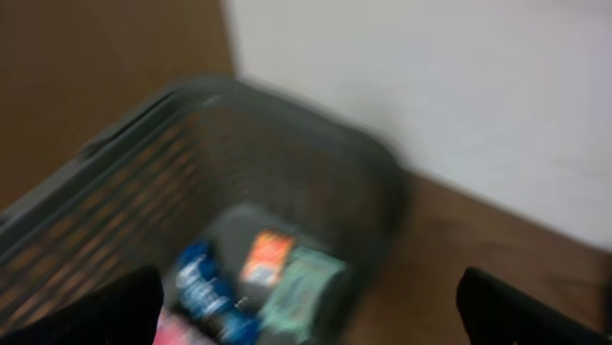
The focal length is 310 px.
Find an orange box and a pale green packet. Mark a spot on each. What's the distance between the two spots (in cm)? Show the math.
Orange box: at (262, 269), depth: about 46.6 cm
Pale green packet: at (290, 308), depth: about 42.7 cm
Offset in the image plane: about 6.0 cm
Depth offset = 46.6 - 42.7 = 3.9 cm
Total distance = sqrt(offset in the image plane^2 + depth offset^2) = sqrt(6.0^2 + 3.9^2) = 7.2 cm
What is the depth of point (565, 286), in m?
0.504
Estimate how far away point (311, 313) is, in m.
0.421
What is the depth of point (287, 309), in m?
0.426
